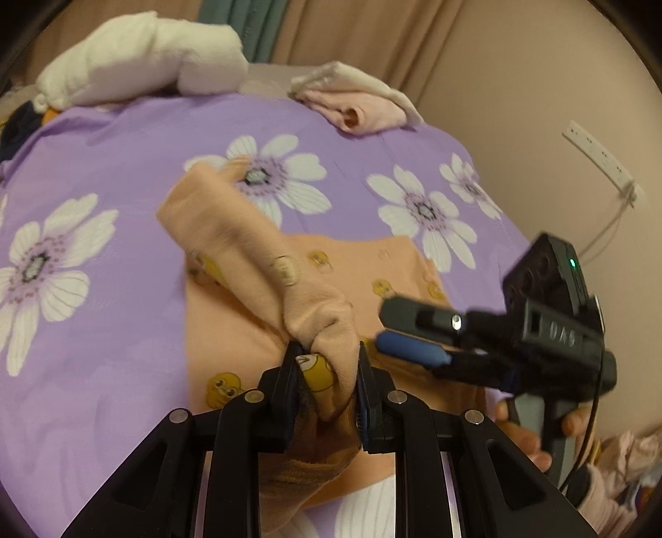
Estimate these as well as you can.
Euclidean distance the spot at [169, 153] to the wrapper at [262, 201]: Wrapper not found.
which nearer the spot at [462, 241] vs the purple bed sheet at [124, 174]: The purple bed sheet at [124, 174].
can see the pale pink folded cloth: Yes.
